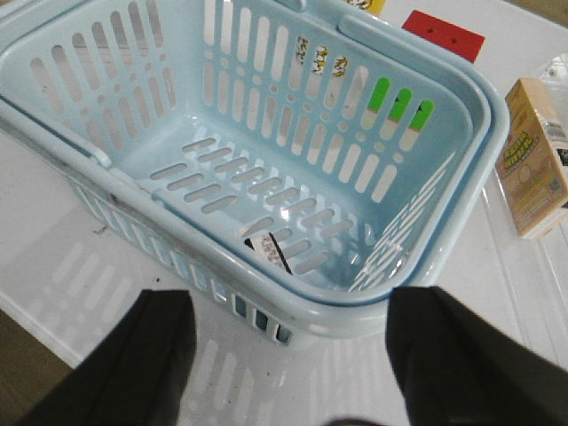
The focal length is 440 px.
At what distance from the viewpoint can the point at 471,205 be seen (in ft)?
0.801

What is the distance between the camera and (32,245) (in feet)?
1.303

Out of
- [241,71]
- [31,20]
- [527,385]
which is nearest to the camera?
[527,385]

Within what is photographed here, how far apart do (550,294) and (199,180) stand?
14.38 inches

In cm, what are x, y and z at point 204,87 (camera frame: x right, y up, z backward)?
(-8.1, 12.1, -46.2)

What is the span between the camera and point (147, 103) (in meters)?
0.430

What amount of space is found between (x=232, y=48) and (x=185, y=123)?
0.115 metres

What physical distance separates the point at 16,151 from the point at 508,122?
44.8cm

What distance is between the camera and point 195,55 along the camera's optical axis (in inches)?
17.00

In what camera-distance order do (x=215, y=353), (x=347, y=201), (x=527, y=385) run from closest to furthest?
1. (x=527, y=385)
2. (x=215, y=353)
3. (x=347, y=201)

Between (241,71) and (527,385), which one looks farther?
(241,71)

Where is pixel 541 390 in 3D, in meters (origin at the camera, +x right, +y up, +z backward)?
(0.041, -0.030, -0.070)

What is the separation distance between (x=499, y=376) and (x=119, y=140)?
40.9 centimetres

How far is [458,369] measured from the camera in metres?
0.083

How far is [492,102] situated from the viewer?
0.294 m

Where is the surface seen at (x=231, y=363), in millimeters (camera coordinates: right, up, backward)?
(-41, -132, -361)

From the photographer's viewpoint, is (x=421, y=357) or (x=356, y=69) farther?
(x=356, y=69)

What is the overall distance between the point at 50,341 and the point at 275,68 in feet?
0.983

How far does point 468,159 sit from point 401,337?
0.192 metres

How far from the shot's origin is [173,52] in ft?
1.383

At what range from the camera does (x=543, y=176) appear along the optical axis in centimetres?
42.4

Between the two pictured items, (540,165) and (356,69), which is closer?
(356,69)

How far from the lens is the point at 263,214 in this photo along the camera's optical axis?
0.434 metres
